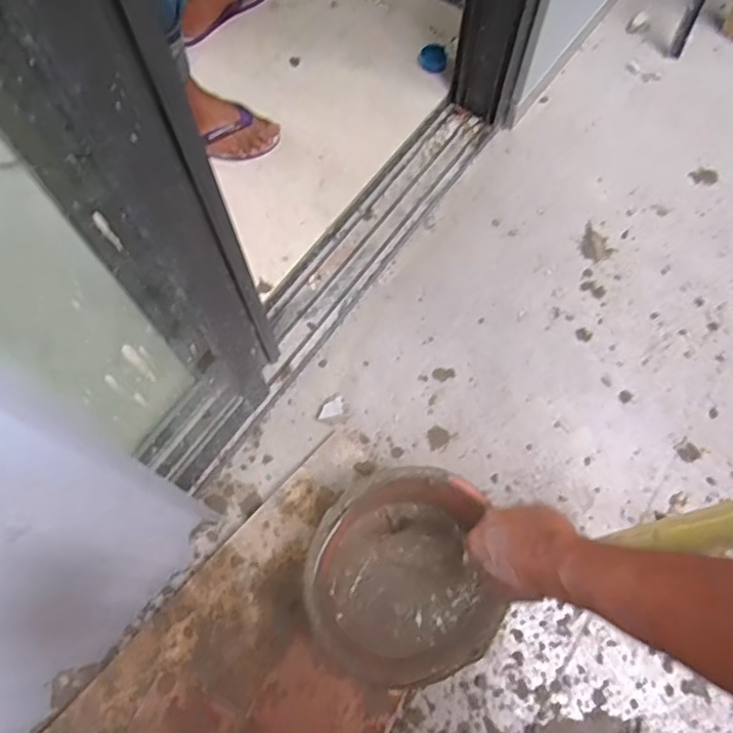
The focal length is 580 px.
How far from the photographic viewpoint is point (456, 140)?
113.6 centimetres

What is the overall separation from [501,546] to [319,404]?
44.8cm

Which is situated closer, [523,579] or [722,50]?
[523,579]

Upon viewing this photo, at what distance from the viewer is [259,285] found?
0.975 metres

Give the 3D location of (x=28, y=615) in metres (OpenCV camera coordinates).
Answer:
(-0.317, 0.233, 0.546)

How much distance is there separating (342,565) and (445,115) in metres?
0.864

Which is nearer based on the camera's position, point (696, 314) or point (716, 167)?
point (696, 314)

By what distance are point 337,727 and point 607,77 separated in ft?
4.296

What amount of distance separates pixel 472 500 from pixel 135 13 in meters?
0.600

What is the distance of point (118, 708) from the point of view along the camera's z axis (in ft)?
2.515

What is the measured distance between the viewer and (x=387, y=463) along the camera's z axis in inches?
36.16

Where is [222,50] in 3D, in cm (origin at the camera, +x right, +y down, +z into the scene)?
(-28.4, -62.4, 115.3)

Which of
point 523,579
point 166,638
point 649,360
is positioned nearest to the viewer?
point 523,579

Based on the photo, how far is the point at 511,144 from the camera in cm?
115.4

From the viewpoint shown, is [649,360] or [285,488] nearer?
[285,488]

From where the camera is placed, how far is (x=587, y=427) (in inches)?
36.96

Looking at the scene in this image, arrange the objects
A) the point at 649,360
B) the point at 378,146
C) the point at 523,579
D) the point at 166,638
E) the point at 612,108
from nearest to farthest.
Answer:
the point at 523,579 → the point at 166,638 → the point at 649,360 → the point at 378,146 → the point at 612,108

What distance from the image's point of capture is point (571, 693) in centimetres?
80.9

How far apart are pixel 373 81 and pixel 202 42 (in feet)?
1.135

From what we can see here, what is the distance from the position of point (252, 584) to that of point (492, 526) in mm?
397

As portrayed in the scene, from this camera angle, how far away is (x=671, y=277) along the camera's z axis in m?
1.057

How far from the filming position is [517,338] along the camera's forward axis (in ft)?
3.302

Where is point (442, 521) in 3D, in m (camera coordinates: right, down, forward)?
(0.103, 0.209, 0.787)
